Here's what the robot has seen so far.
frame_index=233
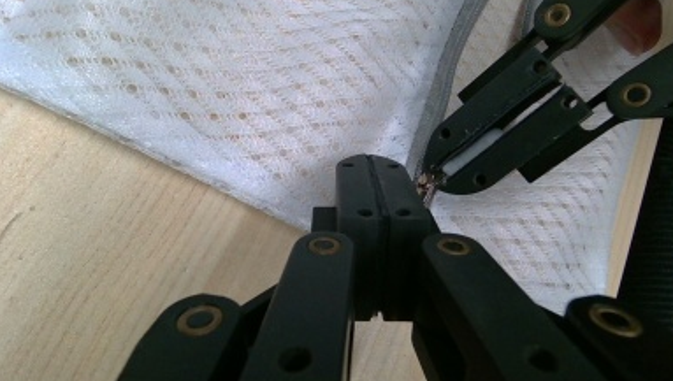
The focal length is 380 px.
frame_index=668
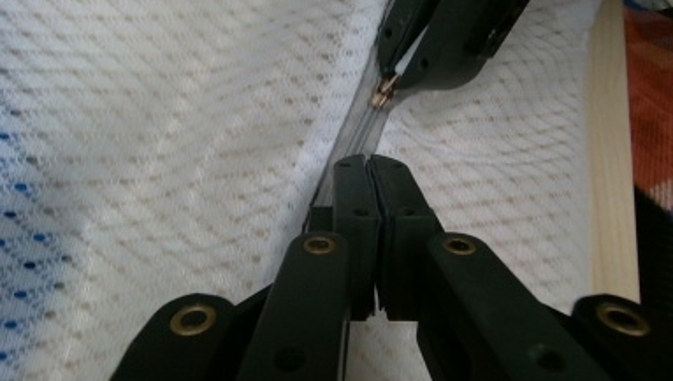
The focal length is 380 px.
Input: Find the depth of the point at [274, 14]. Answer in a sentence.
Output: In this image, the depth of the point at [274, 14] is roughly 13.1 centimeters.
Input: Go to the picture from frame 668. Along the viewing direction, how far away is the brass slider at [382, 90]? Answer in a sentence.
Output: The photo places the brass slider at [382, 90] at a depth of 12.1 centimeters.
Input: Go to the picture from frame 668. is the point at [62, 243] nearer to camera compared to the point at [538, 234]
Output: Yes.
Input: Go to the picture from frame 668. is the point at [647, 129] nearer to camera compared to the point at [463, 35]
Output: No.
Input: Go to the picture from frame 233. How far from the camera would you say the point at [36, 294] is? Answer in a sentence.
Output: Looking through the camera, the point at [36, 294] is about 8.9 centimeters away.
